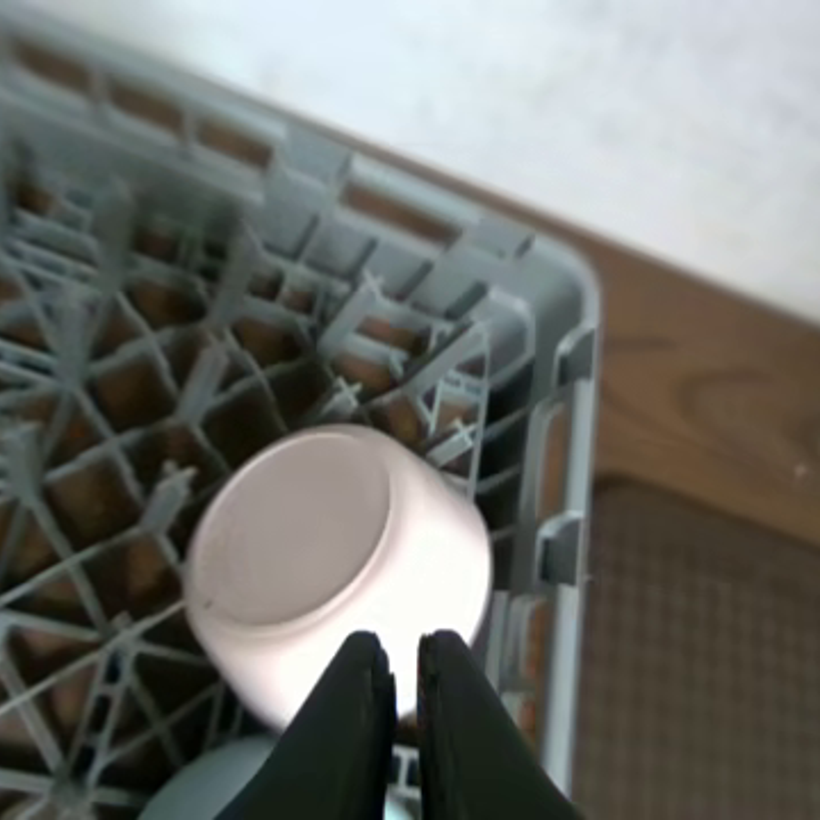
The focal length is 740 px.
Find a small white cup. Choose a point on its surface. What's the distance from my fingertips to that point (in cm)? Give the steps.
Where the fingertips would meet: at (388, 674), depth ~ 9.5 cm
Small white cup: at (340, 543), depth ~ 25.4 cm
Forward = object depth - fingertip depth = 25.4 - 9.5 = 15.9 cm
Right of the fingertips ~ -1.8 cm
Down from the fingertips ~ 1.1 cm
Straight-line distance = sqrt(forward**2 + right**2 + down**2) = sqrt(15.9**2 + (-1.8)**2 + 1.1**2) = 16.0 cm
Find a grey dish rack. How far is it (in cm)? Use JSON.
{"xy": [42, 276], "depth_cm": 33.8}
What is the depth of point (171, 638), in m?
0.315
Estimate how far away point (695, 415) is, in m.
0.499
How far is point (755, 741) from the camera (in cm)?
43.0
